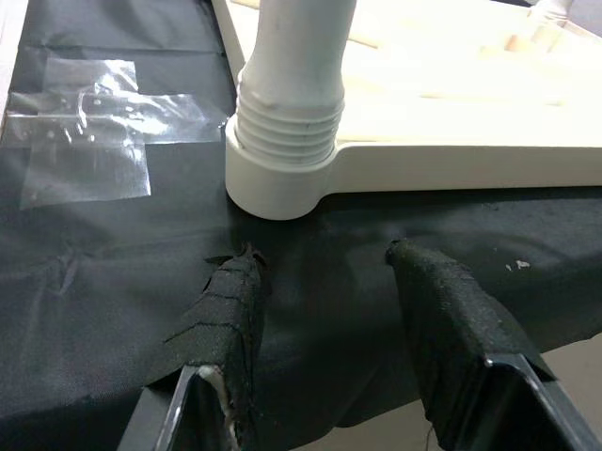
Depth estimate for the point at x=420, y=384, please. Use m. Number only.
0.080
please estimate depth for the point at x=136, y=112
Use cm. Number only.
21.3
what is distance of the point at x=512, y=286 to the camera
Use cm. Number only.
17.9
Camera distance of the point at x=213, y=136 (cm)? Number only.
21.3
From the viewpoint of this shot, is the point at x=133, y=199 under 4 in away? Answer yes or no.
no
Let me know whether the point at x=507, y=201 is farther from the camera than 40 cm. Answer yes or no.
no
